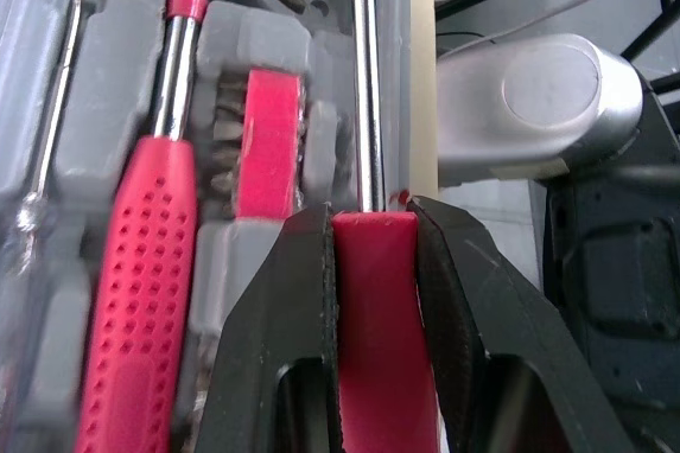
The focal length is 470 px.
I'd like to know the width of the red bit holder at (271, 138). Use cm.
1.6 centimeters.
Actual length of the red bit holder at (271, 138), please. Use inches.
1.7 inches.
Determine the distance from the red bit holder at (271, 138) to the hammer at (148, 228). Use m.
0.040 meters.
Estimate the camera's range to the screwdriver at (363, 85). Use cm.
9.8 centimeters.
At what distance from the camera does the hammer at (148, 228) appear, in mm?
113 millimeters.
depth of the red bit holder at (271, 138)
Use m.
0.129 meters.
